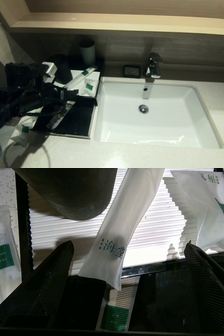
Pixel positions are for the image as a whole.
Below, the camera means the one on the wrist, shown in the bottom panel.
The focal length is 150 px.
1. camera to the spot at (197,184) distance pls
about 13.3 centimetres
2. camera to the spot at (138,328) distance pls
about 18.0 centimetres
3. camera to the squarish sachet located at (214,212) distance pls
about 11.9 centimetres
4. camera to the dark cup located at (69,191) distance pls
about 8.3 centimetres
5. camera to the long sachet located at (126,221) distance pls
about 13.3 centimetres
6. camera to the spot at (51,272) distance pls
about 9.4 centimetres
